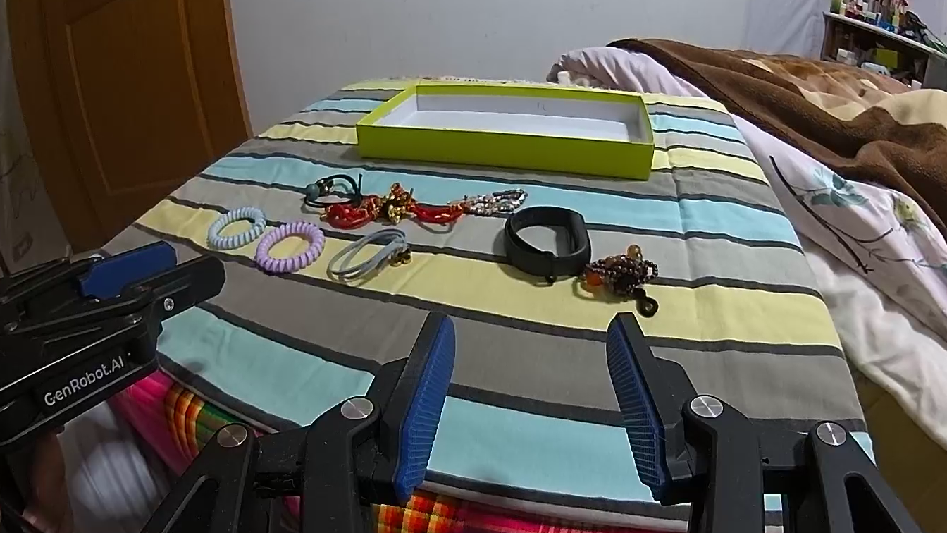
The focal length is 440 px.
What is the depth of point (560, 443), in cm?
16.3
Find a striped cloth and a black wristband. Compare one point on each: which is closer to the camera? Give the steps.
Striped cloth: pixel (532, 434), depth ≈ 16.7 cm
Black wristband: pixel (540, 263), depth ≈ 25.4 cm
Compare the depths: 16.7 < 25.4
Closer to the camera: striped cloth
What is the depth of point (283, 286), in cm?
24.2
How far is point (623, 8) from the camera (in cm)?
150.3
